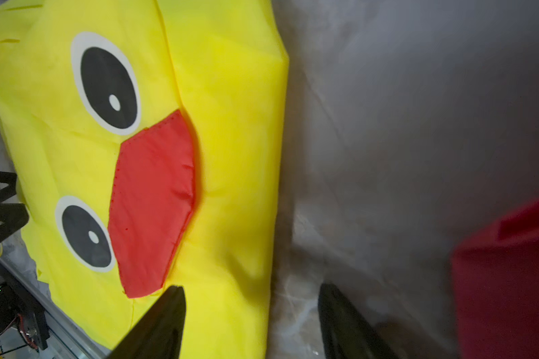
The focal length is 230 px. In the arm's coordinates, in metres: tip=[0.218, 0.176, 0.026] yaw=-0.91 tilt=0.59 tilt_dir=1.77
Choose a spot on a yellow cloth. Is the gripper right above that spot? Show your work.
Yellow cloth: pixel (228, 106)
Spot straight below the gripper: (264, 285)
Offset right in the image ≈ -0.014 m
Offset up in the image ≈ 0.073 m
Image right, in the arm's axes = (cos(yaw), sin(yaw)) = (cos(-0.91), sin(-0.91)) = (0.614, -0.790)
Image up, in the arm's axes = (-sin(yaw), cos(yaw)) = (0.790, 0.614)
Move = offset right × image right + offset up × image up = -0.014 × (0.614, -0.790) + 0.073 × (0.790, 0.614) = (0.049, 0.056) m
Goal = tip + move = (0.218, 0.176) + (0.049, 0.056) = (0.267, 0.232) m
Distance to move = √(0.049² + 0.056²) = 0.074 m
Lined up (within 0.02 m)? 0.074 ≥ 0.02, so no
